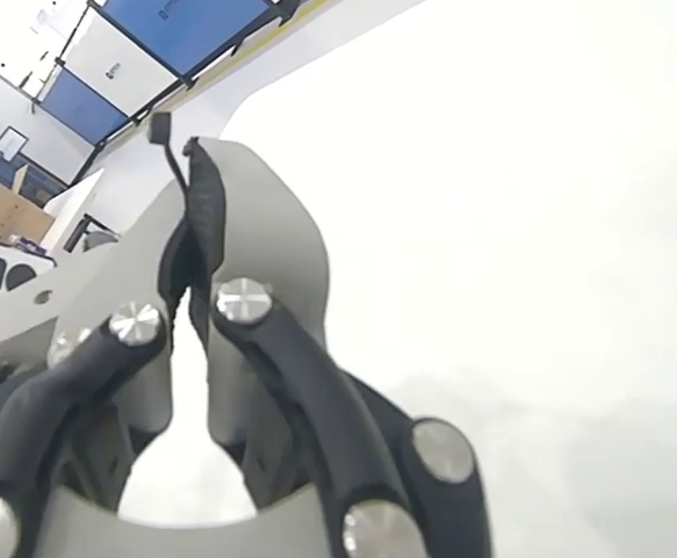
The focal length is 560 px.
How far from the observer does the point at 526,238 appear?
0.272m

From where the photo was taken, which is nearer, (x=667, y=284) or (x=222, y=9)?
(x=667, y=284)

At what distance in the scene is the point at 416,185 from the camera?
34.6cm

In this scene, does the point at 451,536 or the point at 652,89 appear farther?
the point at 652,89

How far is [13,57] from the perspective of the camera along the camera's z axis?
4673mm

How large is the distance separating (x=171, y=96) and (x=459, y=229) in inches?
161.61

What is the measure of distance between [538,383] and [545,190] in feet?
0.312

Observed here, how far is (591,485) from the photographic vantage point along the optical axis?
207 millimetres

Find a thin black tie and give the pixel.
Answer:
(159,130)

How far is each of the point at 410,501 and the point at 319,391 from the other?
0.055ft

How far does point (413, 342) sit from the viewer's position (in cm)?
28.4

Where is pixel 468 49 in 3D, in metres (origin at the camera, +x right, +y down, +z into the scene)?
(0.090, -0.164, 0.380)

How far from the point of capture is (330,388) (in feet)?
0.262

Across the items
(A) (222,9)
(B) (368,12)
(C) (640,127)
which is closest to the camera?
(C) (640,127)

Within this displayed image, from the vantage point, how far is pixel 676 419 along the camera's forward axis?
0.202 metres

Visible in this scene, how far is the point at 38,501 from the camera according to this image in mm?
61

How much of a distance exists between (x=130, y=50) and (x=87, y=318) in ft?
13.266

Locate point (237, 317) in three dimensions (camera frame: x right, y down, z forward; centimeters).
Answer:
(-1.6, 0.6, 8.6)
